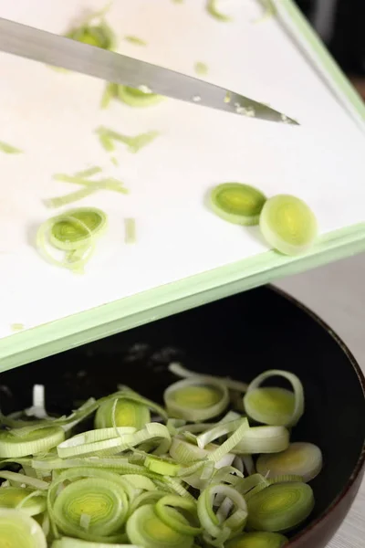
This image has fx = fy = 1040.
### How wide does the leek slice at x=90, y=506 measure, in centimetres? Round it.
3 cm

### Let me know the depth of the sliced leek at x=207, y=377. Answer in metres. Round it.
0.55 m

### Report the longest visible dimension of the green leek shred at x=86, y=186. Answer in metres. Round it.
0.04 m

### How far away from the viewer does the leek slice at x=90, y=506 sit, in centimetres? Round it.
45 cm

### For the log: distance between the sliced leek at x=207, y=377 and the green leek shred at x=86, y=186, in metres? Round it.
0.13 m

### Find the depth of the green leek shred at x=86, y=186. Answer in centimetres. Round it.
50 cm

